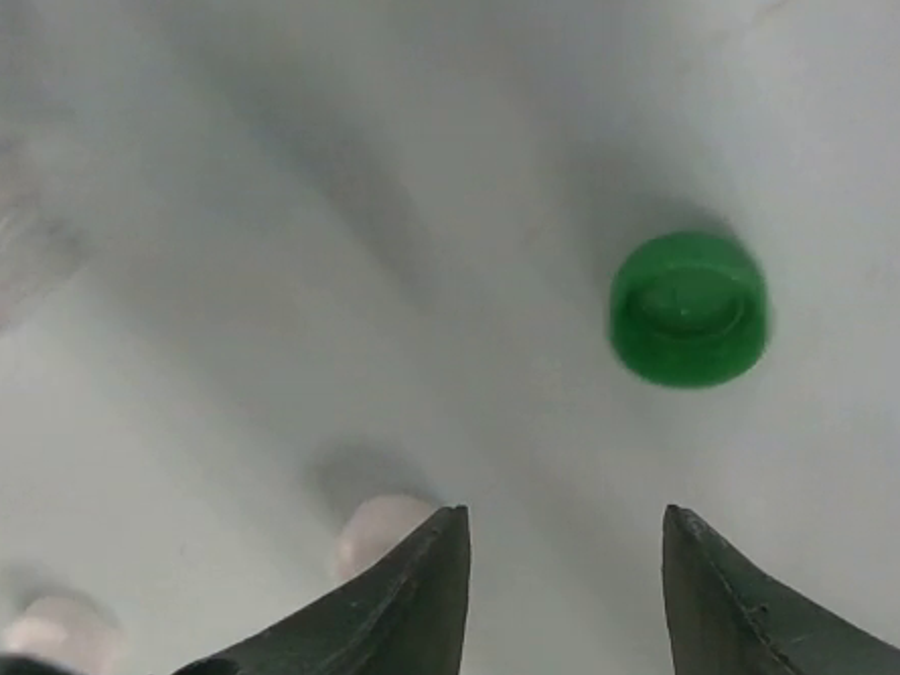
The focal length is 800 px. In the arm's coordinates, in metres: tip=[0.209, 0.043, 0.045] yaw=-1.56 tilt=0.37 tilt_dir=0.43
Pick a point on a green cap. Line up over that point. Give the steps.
Green cap: pixel (690, 296)
Where the gripper would land: (590, 430)
Offset right in the picture ≈ 0.020 m
Offset up in the picture ≈ 0.035 m
Picture right, in the arm's axes = (cos(yaw), sin(yaw)) = (cos(-1.56), sin(-1.56)) = (0.011, -1.000)
Picture up, in the arm's axes = (-sin(yaw), cos(yaw)) = (1.000, 0.011)
Move = offset right × picture right + offset up × picture up = 0.020 × (0.011, -1.000) + 0.035 × (1.000, 0.011) = (0.035, -0.020) m
Target = tip + move = (0.209, 0.043) + (0.035, -0.020) = (0.244, 0.023) m
Distance to move = √(0.035² + (-0.020)²) = 0.040 m
Lined up before the move (within 0.02 m)? 0.040 ≥ 0.02, so no
